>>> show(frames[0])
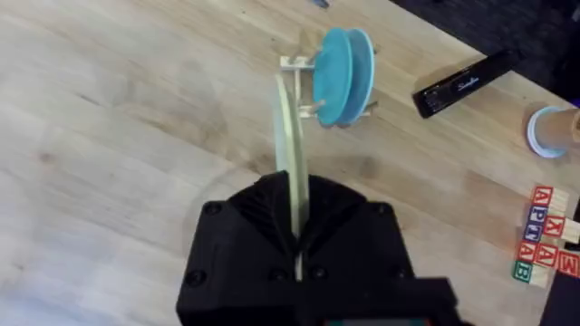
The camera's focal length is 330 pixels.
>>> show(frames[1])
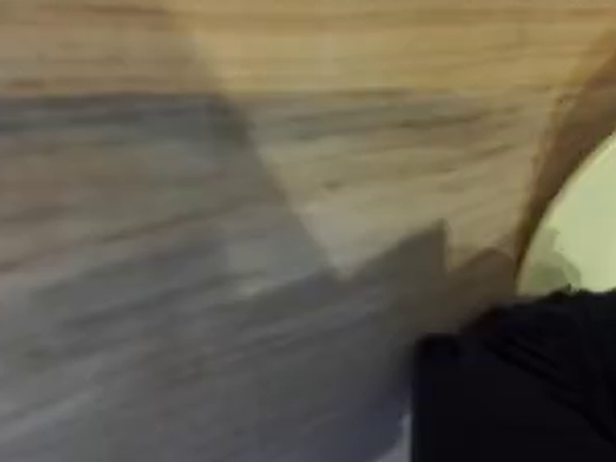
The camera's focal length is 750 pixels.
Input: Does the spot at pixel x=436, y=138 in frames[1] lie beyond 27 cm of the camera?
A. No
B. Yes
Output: A.
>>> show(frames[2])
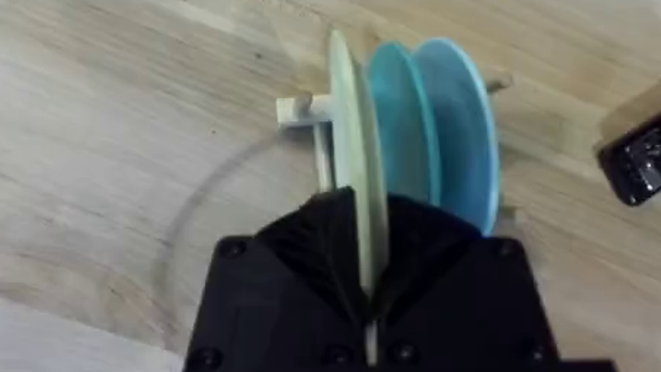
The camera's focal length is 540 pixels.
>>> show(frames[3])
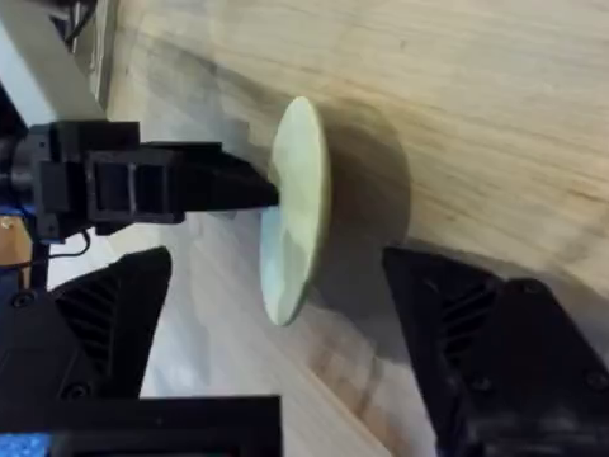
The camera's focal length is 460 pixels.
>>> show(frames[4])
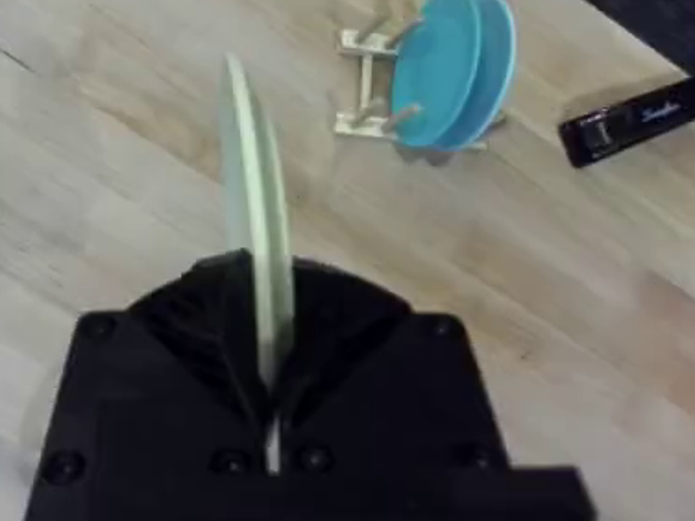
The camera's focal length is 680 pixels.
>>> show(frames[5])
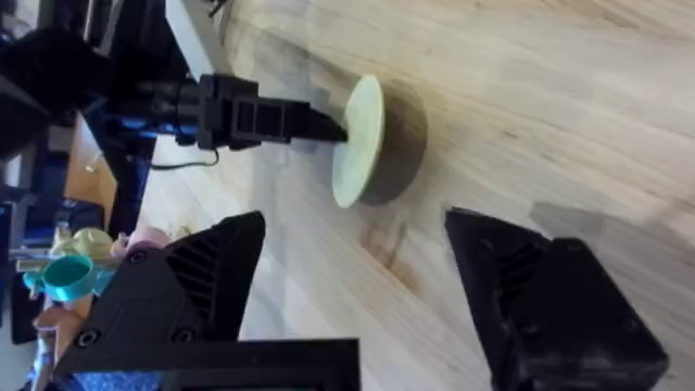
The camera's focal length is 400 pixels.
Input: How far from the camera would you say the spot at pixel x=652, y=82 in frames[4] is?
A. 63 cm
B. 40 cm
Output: A.
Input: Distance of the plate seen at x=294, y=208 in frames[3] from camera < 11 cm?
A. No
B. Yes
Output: A.
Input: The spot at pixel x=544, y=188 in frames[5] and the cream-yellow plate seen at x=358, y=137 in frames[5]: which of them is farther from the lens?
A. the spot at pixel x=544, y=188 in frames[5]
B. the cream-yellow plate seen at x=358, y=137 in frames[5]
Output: B.
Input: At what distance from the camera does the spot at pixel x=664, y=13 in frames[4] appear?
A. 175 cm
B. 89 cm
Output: A.
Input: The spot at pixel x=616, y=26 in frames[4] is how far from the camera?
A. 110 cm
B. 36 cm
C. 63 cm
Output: C.
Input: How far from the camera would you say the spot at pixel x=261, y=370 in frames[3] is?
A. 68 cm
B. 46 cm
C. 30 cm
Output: C.
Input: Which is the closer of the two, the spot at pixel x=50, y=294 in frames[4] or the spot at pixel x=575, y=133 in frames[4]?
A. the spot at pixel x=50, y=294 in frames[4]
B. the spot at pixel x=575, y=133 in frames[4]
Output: A.
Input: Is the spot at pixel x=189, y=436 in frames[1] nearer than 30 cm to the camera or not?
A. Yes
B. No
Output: A.
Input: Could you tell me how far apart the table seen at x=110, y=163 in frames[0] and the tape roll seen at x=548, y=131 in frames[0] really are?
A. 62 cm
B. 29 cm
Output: A.
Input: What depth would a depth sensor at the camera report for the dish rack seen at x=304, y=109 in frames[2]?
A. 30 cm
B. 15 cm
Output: A.
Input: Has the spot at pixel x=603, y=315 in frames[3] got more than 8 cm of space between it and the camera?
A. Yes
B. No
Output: A.
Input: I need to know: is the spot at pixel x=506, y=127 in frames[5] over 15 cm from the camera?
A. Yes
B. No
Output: A.
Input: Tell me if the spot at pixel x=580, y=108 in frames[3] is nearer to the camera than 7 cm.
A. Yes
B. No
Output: B.
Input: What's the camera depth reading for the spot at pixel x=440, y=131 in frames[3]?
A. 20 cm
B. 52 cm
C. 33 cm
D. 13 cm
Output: A.
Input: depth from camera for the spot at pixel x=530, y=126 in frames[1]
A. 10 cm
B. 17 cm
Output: B.
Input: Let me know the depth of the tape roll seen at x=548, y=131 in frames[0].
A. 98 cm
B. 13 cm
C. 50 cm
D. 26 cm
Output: C.
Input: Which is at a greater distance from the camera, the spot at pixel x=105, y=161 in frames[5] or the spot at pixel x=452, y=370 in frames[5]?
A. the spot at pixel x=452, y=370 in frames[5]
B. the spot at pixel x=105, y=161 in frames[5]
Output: B.
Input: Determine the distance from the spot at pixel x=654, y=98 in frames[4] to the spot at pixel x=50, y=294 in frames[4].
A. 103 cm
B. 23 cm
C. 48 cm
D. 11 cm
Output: C.
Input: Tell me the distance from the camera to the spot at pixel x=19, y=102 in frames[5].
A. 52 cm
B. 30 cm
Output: B.
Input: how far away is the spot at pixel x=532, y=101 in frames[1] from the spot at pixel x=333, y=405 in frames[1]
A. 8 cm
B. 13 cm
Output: A.
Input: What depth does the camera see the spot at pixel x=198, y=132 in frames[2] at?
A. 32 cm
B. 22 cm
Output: A.
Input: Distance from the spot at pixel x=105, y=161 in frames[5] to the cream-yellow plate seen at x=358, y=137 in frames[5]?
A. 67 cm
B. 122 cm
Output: B.
